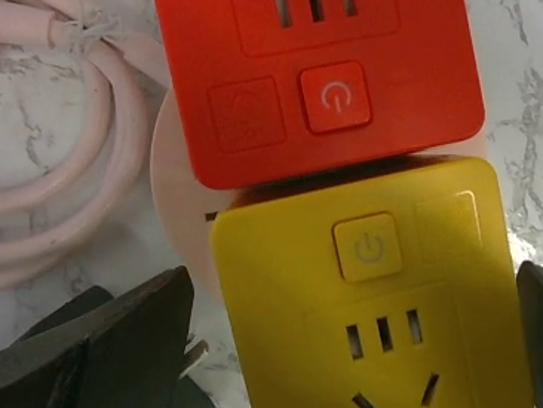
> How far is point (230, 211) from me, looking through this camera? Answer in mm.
115 millimeters
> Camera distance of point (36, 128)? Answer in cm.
20.1 centimeters
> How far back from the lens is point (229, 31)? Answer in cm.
11.2 centimeters
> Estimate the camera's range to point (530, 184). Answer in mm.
201 millimeters
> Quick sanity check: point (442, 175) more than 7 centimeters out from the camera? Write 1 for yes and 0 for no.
1
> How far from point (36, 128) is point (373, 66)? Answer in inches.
5.1 inches
